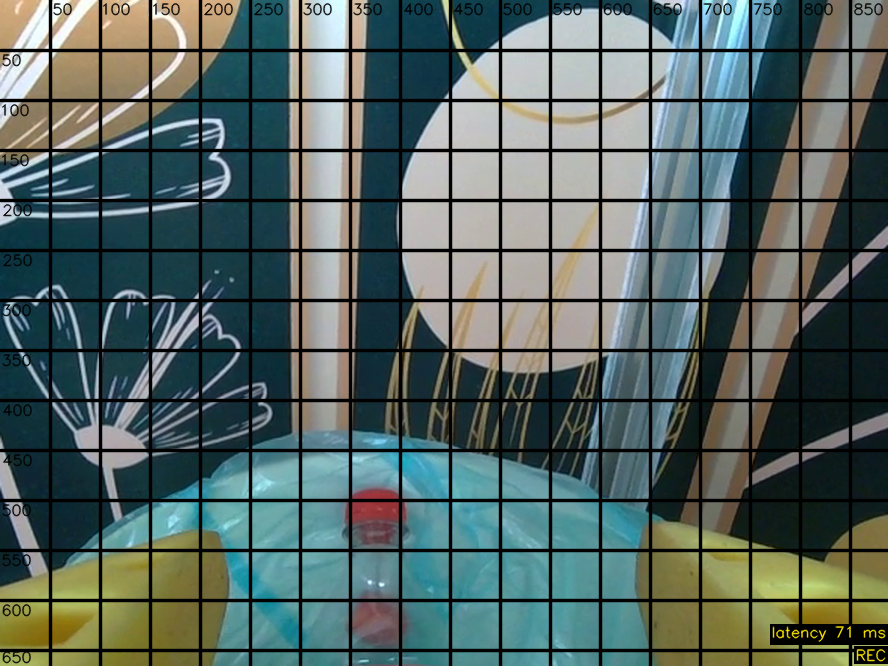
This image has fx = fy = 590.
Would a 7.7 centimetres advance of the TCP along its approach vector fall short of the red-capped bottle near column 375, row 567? yes
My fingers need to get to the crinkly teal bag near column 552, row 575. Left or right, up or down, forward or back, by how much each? right: 6.3 centimetres, then down: 15.4 centimetres, then forward: 13.5 centimetres
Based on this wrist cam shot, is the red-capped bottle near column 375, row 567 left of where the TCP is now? yes
